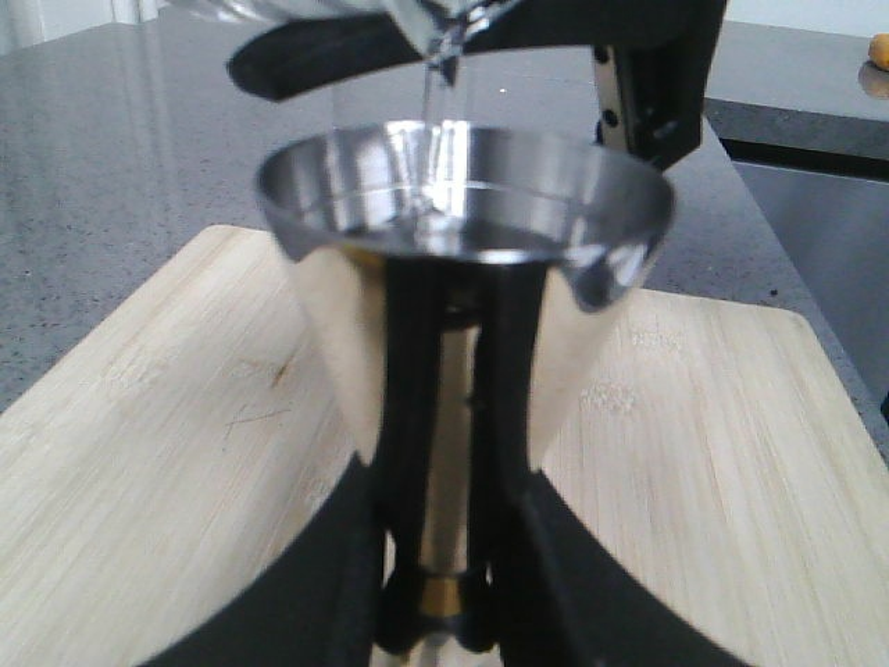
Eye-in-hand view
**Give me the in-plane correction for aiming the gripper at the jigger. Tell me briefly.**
About 0.2 centimeters right and 5.5 centimeters up.

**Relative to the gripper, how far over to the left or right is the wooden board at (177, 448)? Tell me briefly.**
Estimate: 7.9 centimeters left.

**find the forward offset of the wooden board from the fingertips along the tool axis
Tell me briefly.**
Roughly 8.2 centimeters.

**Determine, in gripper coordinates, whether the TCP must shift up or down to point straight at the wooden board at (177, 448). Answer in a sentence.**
You'd move down.

